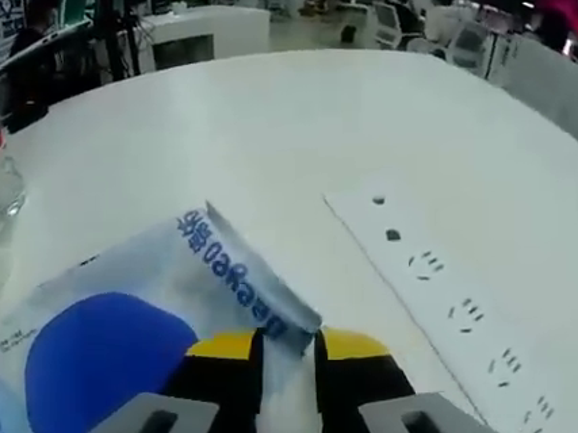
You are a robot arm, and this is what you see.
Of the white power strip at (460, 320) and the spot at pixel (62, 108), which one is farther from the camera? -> Looks like the spot at pixel (62, 108).
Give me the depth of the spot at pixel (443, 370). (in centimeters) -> Roughly 11.9 cm from the viewpoint.
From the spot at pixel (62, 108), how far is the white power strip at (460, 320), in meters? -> It comes to 0.613 m.
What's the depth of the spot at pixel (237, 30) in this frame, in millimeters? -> 1535 mm from the camera.
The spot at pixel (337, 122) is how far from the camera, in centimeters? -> Around 29.8 cm.
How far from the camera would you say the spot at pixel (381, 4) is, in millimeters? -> It's 2411 mm away.
